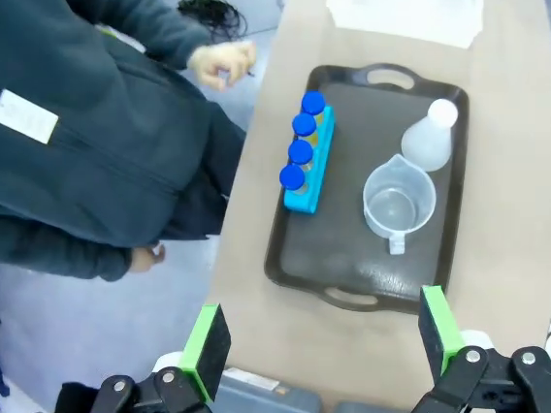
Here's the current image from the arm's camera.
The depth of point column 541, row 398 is 6.2 centimetres.
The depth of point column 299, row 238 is 57.2 centimetres.
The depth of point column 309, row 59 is 63.6 centimetres.
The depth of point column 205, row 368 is 10.7 centimetres.
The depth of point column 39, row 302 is 180.2 centimetres.
